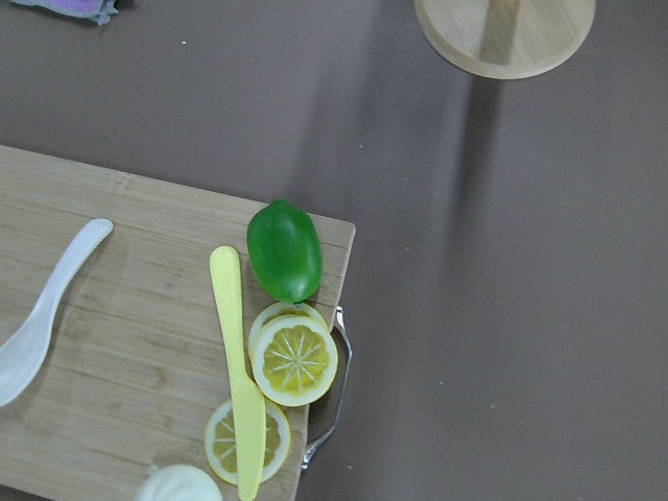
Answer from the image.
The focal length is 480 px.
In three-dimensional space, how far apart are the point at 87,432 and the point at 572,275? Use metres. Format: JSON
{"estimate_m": 0.373}
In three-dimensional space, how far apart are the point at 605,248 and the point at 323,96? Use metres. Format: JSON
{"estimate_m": 0.256}
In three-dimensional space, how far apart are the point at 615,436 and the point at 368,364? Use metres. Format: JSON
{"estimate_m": 0.179}
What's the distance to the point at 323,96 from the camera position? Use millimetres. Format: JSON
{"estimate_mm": 408}
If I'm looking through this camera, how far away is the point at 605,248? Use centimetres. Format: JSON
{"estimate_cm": 36.8}
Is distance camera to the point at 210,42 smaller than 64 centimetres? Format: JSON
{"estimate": true}
